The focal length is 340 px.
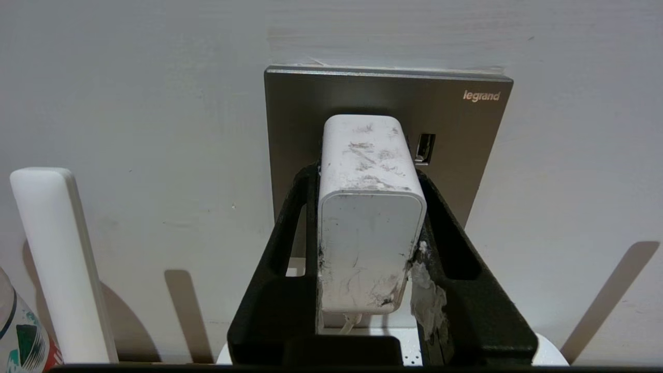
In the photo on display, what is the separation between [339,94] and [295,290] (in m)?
0.071

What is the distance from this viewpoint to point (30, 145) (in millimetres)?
141

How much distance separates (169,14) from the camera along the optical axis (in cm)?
11.4

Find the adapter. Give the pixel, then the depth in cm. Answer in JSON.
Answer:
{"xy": [370, 207], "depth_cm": 9.6}

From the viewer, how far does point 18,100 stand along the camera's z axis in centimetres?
13.0

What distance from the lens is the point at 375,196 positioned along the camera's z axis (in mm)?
94

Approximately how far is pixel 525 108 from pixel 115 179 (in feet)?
0.576

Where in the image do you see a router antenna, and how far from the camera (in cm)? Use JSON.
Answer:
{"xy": [57, 259], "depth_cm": 9.2}

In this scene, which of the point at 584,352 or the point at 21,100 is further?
the point at 584,352

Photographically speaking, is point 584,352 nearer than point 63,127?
No

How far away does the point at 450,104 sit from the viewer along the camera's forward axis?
0.121 meters

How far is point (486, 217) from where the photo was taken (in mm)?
160

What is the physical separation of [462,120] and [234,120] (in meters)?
0.087

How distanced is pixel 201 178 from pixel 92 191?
5.2cm

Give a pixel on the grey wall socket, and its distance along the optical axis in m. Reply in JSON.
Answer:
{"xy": [305, 113], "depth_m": 0.123}

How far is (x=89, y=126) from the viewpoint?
0.136 metres

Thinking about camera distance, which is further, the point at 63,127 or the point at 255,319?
the point at 63,127

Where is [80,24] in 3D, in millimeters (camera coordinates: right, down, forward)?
(-88, -58, 116)

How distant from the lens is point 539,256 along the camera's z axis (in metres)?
0.174

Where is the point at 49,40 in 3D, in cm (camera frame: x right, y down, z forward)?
(-10.1, -5.3, 11.9)
